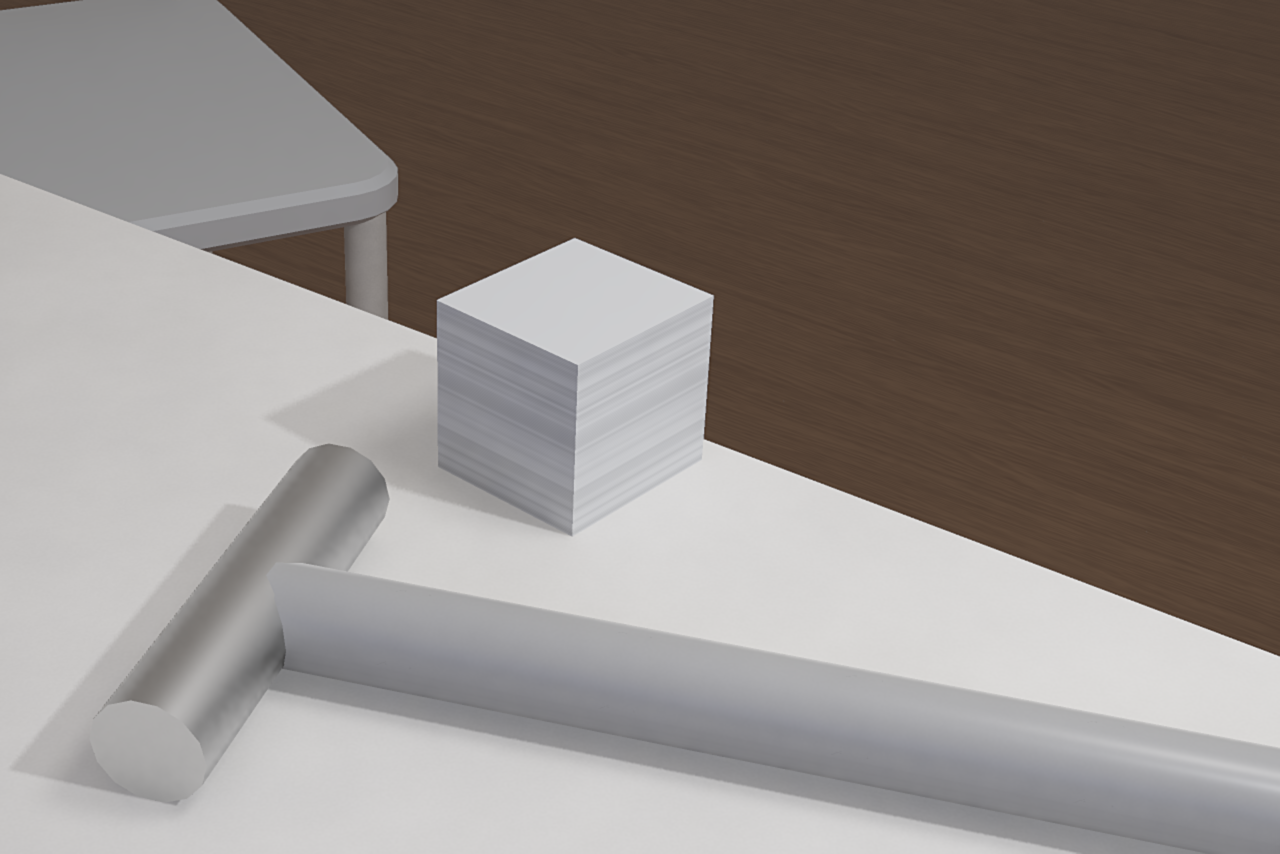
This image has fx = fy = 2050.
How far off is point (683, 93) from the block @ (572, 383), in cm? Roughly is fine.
around 228 cm
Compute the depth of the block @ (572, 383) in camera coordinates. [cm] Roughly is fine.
around 52 cm
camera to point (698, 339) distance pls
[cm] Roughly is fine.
around 55 cm
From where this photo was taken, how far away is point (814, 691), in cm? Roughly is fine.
around 45 cm
